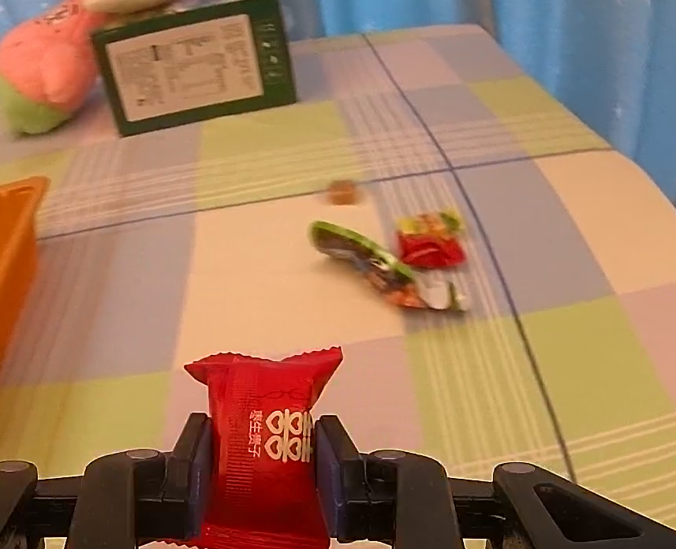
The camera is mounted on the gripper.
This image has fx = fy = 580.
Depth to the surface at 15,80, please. roughly 62 cm
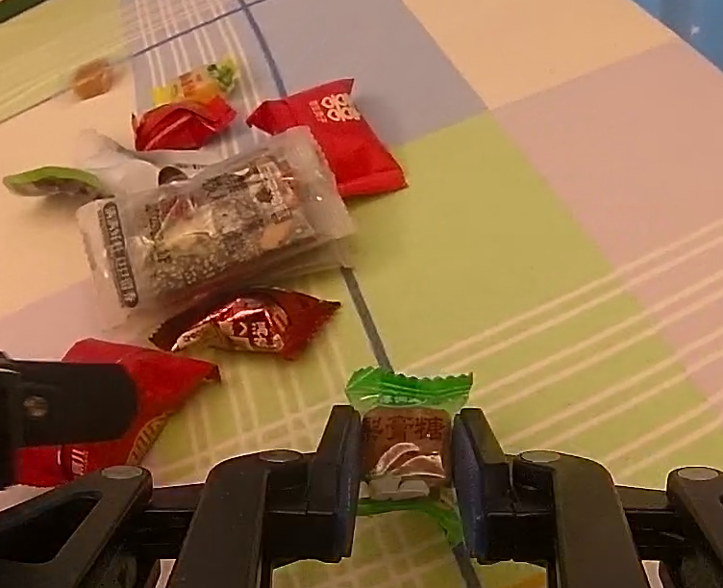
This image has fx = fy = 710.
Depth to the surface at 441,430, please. roughly 14 cm
